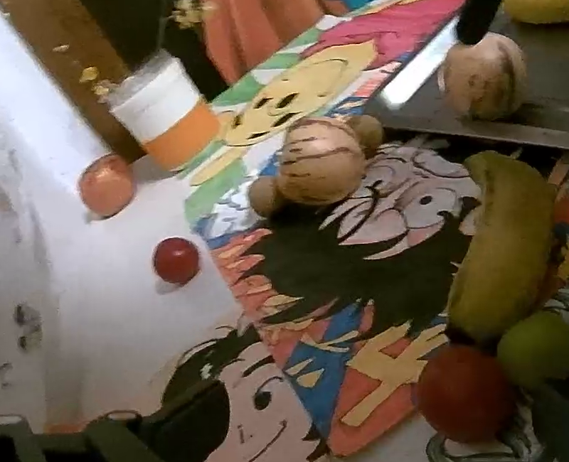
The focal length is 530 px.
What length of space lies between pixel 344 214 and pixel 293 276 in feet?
0.157

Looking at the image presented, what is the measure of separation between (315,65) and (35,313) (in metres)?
0.371

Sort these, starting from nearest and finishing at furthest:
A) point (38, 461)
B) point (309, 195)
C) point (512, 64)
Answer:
point (38, 461), point (512, 64), point (309, 195)

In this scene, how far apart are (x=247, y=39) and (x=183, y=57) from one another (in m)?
0.106

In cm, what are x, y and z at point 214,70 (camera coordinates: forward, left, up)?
(81.9, 11.8, 25.5)

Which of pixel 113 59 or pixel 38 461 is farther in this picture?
pixel 113 59

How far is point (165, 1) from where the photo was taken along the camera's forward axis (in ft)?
2.468

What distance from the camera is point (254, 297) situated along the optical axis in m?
0.285

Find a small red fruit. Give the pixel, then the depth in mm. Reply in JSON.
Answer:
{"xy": [176, 261], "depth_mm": 339}

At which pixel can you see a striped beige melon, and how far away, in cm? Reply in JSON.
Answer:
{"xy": [485, 77], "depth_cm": 25.0}

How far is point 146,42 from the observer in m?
0.769

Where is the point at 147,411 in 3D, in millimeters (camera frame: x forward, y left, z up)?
(266, 76, -95)

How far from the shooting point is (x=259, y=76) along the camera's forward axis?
59.2 centimetres

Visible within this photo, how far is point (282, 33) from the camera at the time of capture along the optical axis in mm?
826

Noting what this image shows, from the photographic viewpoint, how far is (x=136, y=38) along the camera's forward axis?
76.1 cm

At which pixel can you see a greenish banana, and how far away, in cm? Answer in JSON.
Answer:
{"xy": [506, 246], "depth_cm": 17.1}

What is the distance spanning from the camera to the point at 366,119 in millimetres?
321

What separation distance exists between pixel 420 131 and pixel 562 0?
139mm

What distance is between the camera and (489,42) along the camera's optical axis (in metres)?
0.252

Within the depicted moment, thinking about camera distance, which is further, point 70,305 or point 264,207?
point 70,305

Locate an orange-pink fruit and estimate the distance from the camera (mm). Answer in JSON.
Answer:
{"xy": [106, 186], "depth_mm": 536}

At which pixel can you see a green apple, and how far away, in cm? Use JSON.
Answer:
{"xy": [538, 350], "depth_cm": 14.1}

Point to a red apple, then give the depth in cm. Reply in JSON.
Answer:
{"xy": [467, 394], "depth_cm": 14.3}
